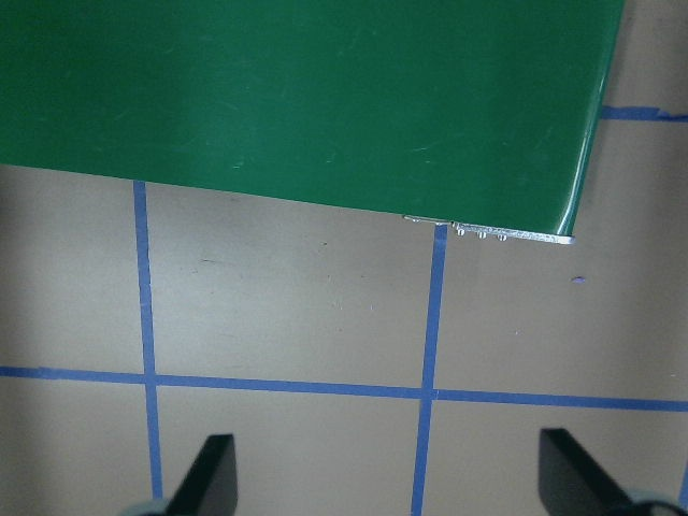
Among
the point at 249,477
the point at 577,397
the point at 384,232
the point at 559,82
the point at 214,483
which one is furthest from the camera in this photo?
the point at 249,477

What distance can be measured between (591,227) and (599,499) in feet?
1.07

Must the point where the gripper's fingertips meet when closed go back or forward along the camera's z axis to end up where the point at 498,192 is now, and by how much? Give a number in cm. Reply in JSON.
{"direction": "forward", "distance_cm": 16.1}

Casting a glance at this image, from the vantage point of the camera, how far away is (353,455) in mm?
456

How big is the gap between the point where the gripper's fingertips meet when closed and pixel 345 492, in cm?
34.8

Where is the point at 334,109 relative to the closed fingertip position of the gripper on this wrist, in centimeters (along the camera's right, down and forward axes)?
(-2.1, -15.2, 15.6)

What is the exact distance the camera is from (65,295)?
0.43m

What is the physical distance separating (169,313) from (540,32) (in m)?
0.35

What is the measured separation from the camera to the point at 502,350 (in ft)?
1.40

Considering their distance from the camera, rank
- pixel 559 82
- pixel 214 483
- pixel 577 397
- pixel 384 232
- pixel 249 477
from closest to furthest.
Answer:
1. pixel 214 483
2. pixel 559 82
3. pixel 384 232
4. pixel 577 397
5. pixel 249 477

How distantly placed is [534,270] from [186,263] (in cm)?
28.9

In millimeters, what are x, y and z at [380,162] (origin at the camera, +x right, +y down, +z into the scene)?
(19, -59, 321)

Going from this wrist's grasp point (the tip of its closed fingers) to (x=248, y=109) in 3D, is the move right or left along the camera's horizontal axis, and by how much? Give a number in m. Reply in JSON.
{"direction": "left", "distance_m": 0.076}

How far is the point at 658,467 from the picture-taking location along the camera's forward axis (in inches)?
17.61

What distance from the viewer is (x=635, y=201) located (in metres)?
0.39

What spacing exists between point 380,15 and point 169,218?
22.9cm

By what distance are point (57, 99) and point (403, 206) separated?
0.24 m

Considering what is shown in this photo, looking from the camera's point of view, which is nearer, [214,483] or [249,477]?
[214,483]

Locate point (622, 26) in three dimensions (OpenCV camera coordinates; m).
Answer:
(0.199, -0.167, 0.360)

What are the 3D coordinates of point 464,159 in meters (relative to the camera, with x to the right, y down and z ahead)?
(0.073, -0.061, 0.318)

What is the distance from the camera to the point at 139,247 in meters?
0.41

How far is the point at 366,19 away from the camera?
0.993 feet

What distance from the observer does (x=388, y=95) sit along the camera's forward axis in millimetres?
312

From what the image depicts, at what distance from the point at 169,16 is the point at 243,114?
74 mm

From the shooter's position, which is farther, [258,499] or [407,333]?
[258,499]

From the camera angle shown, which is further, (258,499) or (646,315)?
(258,499)

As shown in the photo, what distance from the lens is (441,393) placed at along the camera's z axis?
43.7 centimetres
